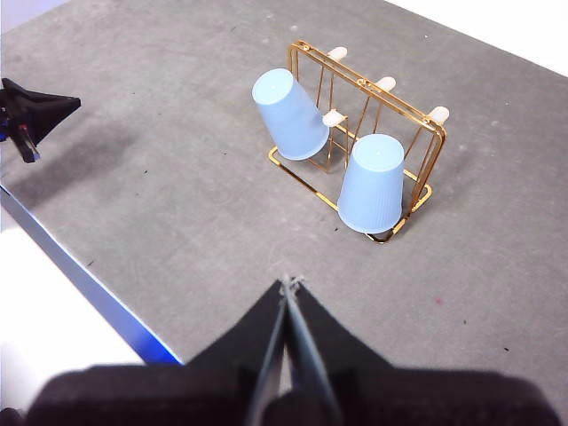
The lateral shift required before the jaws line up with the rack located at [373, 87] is 0.088 m right.
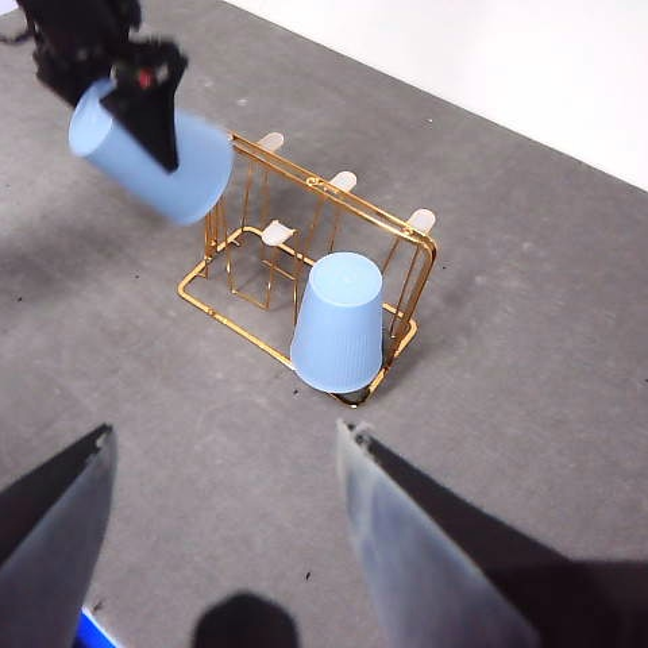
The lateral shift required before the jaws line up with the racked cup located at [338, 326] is 0.078 m right.
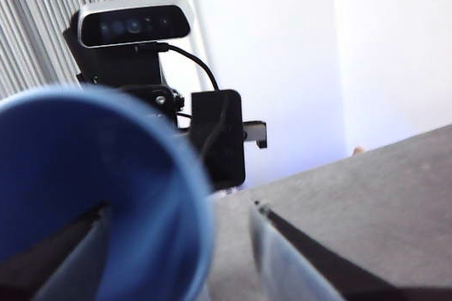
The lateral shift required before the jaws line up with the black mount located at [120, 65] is 0.044 m left.
